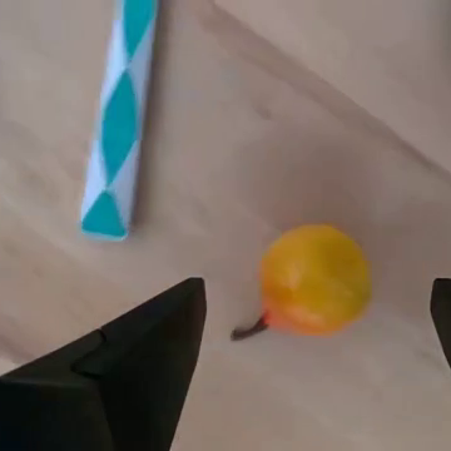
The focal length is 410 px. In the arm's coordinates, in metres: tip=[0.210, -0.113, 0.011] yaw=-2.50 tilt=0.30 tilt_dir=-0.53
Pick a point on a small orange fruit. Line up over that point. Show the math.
Small orange fruit: at (315, 278)
Going straight down, the gripper lands at: (322, 299)
Error right in the picture ~ -0.002 m
Error up in the picture ~ 0.008 m
Picture right, in the arm's axes = (cos(yaw), sin(yaw)) = (cos(-2.50), sin(-2.50)) = (-0.801, -0.598)
Picture up, in the arm's axes = (-sin(yaw), cos(yaw)) = (0.598, -0.801)
Move = error right * picture right + error up * picture up = -0.002 * (-0.801, -0.598) + 0.008 * (0.598, -0.801) = (0.006, -0.005) m
Goal = tip + move = (0.210, -0.113) + (0.006, -0.005) = (0.216, -0.118) m
Distance to move = sqrt(0.006**2 + (-0.005)**2) = 0.008 m
Already lined up (within 0.02 m)? 0.008 < 0.02, so yes
